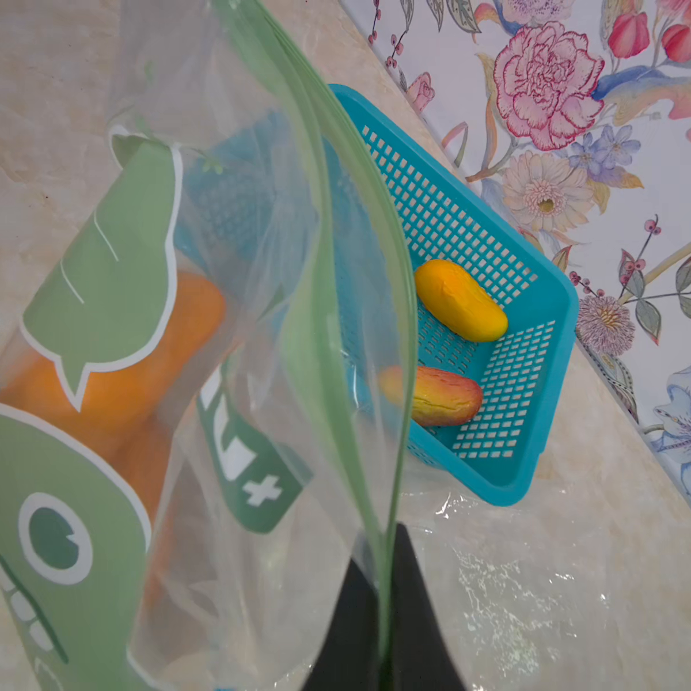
Prompt: Considering the location of the teal basket at [489, 452], what displacement along the camera's left/right, up/down and forward/back would the mango at [455, 298] need to reach it? [inches]
Response: 0.7 inches to the right, then 5.4 inches down, then 3.1 inches back

Prompt: Compared with 1 inch, is the mango wider?
Response: yep

